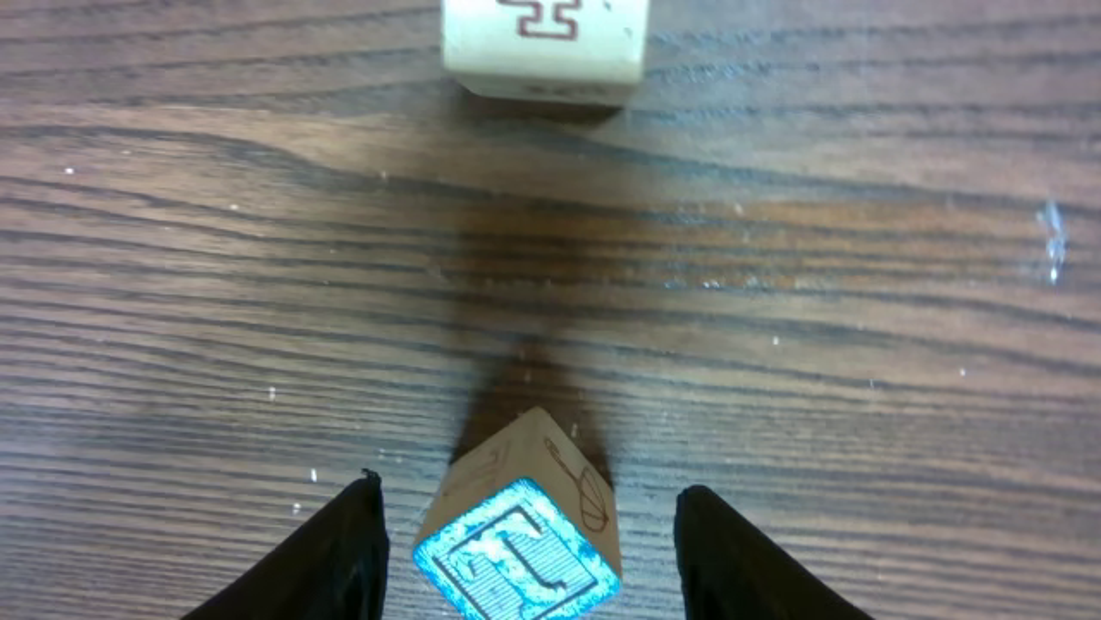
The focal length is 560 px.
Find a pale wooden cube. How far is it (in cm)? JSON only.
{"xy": [544, 50], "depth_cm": 8.3}
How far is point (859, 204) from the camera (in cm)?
11.4
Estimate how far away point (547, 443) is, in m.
0.117
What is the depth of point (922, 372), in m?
0.122
